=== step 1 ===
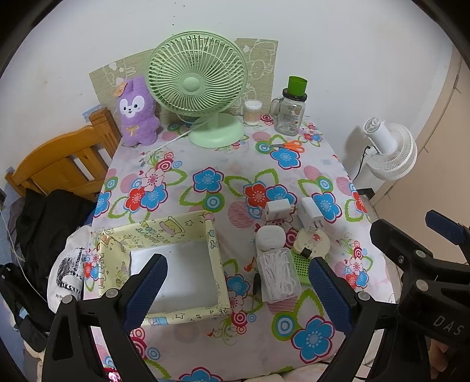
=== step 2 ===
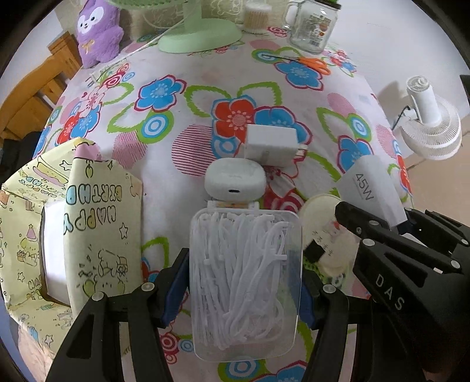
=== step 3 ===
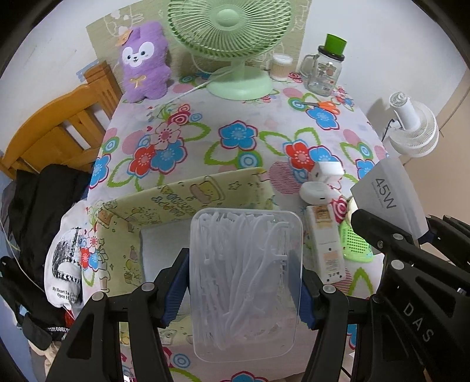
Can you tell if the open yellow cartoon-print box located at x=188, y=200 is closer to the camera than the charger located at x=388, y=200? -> no
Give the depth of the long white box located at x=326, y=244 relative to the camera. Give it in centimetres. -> About 23.4 cm.
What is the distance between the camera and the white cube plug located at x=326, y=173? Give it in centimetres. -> Maybe 25.9 cm.
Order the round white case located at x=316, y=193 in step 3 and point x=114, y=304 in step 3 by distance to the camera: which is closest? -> Point x=114, y=304 in step 3, I think.
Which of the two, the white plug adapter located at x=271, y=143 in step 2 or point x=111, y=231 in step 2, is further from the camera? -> The white plug adapter located at x=271, y=143 in step 2.
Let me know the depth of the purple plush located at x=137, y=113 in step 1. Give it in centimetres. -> 41.7 cm.
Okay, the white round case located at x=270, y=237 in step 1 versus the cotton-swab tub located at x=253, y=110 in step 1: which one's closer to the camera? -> That would be the white round case.
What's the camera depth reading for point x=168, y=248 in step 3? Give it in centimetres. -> It's about 23.6 cm away.
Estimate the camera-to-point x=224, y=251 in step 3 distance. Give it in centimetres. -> It's 8.9 cm away.
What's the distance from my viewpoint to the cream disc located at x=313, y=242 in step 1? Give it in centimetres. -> About 32.7 cm.
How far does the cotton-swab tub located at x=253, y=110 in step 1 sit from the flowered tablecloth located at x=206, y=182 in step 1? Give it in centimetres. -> They're about 27.9 cm apart.
